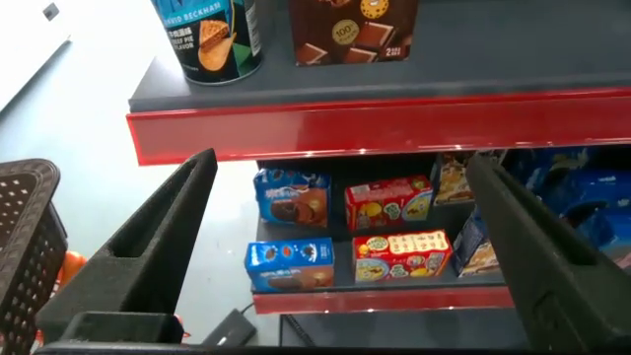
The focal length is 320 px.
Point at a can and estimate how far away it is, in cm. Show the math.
Pixel: (209, 25)
Edges: (171, 42), (260, 42)
Span in the image = 260 - 171 = 89 px
Actual span ≈ 6.6 cm
Distance from the camera = focal length × actual span / span in the image = 320 × 6.6 / 89 = 23.7 cm
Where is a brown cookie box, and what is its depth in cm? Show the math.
Pixel: (347, 34)
Edges: (293, 33), (412, 33)
Span in the image = 412 - 293 = 119 px
Actual span ≈ 8.8 cm
Distance from the camera = focal length × actual span / span in the image = 320 × 8.8 / 119 = 23.7 cm
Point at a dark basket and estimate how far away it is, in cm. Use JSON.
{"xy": [34, 245], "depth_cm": 27.2}
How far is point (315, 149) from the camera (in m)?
0.252
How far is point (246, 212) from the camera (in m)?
1.289
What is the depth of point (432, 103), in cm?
23.1
